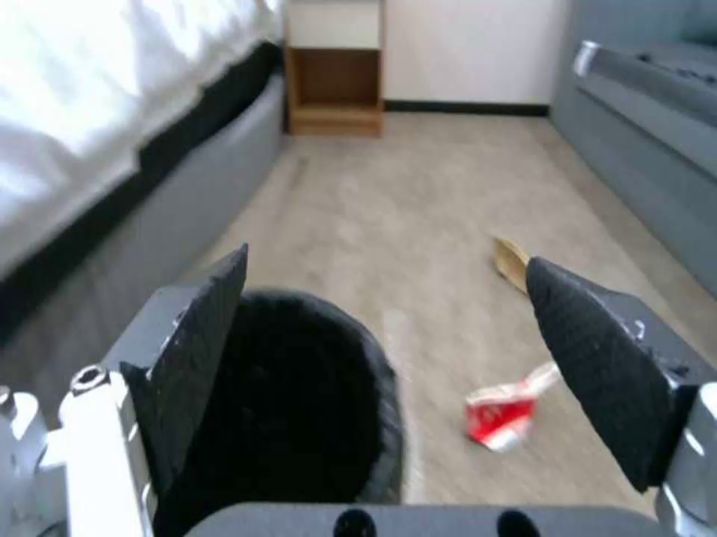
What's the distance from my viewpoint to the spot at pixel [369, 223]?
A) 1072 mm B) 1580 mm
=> A)
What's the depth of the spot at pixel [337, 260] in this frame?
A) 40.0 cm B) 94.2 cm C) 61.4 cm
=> B)
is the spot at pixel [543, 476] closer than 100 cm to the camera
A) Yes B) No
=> A)
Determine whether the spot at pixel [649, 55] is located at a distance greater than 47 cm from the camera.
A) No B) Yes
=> B)
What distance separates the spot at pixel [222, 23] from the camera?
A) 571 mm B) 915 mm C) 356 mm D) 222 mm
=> B)
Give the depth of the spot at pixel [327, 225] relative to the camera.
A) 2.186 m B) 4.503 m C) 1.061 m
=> C)
